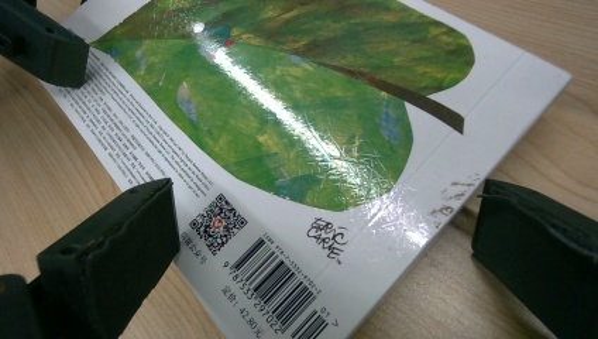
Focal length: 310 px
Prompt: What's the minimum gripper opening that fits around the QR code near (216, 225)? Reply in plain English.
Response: It's about 1.2 cm across.

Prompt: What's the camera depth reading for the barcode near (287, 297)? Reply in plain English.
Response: I'd say 7.5 cm.

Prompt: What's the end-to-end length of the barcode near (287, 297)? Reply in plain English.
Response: About 2.1 cm.

